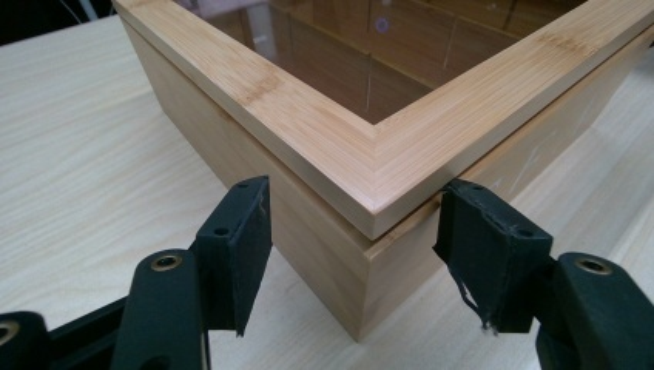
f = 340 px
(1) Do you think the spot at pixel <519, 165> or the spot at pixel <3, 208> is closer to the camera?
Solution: spot at pixel <519, 165>
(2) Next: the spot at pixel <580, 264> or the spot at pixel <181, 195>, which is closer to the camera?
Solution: spot at pixel <580, 264>
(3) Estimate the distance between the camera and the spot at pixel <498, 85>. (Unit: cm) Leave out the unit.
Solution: 9.8
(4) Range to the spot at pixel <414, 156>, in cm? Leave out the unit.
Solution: 8.2
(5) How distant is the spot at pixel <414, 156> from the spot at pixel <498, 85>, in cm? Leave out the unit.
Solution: 4.1
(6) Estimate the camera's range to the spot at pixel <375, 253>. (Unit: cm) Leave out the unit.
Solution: 9.7
